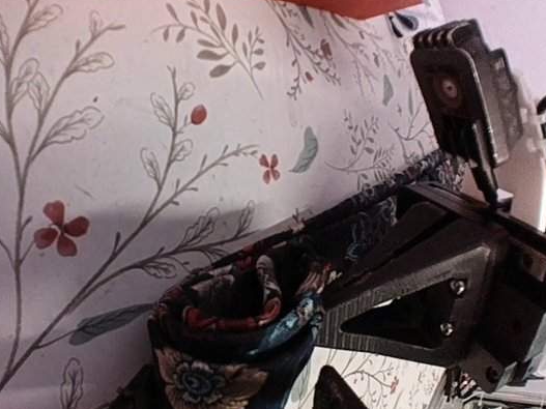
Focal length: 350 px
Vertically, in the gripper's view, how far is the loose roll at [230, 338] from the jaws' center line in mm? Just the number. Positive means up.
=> 35
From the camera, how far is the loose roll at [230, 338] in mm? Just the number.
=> 65
